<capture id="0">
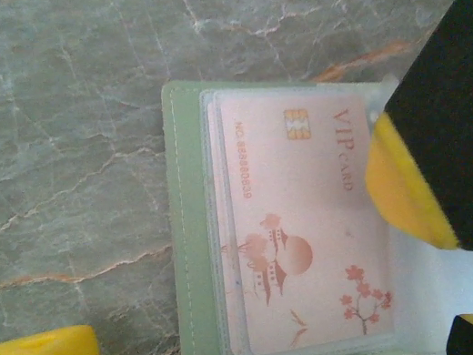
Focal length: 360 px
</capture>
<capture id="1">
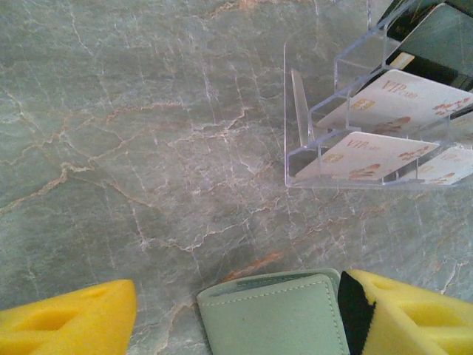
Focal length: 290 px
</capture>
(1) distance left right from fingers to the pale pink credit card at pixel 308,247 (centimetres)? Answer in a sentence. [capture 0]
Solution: Measured left/right from the fingertips, the pale pink credit card at pixel 308,247 sits 1.2 cm right.
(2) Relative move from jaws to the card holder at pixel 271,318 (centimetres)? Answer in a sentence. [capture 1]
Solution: The end effector reaches the card holder at pixel 271,318 with its fingertips after moving 1.8 cm right, 5.7 cm down and 3.3 cm forward.
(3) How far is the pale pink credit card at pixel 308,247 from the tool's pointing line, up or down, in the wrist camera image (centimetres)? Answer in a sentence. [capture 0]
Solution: In the tool frame, the up-or-down offset from the tool line to the pale pink credit card at pixel 308,247 is 0.5 cm up.
